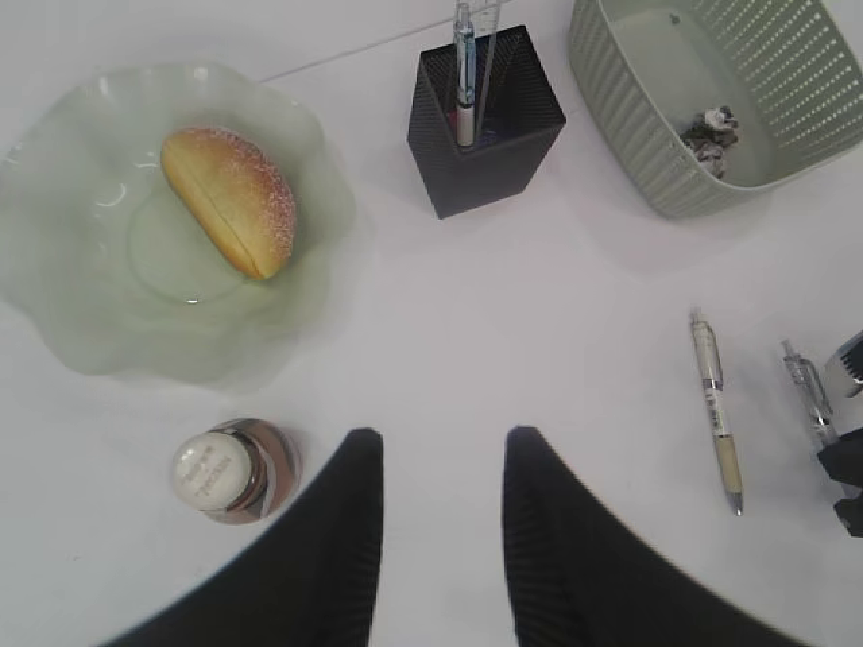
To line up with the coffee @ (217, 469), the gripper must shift left.
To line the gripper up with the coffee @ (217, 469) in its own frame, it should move 0.094 meters to the left and 0.095 meters down.
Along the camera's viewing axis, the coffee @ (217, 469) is 0.282 meters out.
